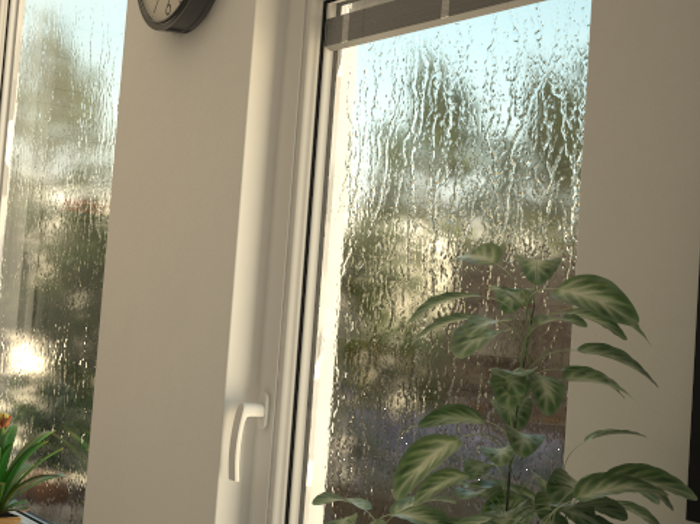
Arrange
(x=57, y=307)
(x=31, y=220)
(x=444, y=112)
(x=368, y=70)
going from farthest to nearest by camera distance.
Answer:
(x=31, y=220)
(x=57, y=307)
(x=368, y=70)
(x=444, y=112)

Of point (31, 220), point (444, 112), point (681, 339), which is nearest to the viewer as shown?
point (681, 339)

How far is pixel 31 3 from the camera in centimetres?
439

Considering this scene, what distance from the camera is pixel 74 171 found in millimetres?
3921

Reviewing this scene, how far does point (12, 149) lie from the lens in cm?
441

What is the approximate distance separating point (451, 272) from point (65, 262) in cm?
193

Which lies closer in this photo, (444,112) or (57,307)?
(444,112)

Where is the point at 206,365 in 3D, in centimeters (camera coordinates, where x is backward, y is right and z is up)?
(-275, -31, -22)

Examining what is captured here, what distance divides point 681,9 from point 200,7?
1368 millimetres

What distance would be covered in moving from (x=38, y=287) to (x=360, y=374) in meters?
1.90

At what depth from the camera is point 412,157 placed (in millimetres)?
2415

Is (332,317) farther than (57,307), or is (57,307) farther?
(57,307)

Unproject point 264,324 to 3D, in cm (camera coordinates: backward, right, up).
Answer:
(-273, -18, -13)

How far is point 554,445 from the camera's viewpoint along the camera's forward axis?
2059 mm

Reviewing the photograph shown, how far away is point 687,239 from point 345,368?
3.14 ft

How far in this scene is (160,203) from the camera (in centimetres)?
301

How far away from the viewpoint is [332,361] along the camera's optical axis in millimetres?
2574

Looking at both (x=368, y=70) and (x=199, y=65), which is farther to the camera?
(x=199, y=65)

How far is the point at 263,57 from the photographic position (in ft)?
8.94

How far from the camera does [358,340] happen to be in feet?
8.23

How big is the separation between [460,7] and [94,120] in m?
1.77

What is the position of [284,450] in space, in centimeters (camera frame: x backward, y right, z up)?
(-266, -14, -39)

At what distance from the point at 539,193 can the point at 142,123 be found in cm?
131
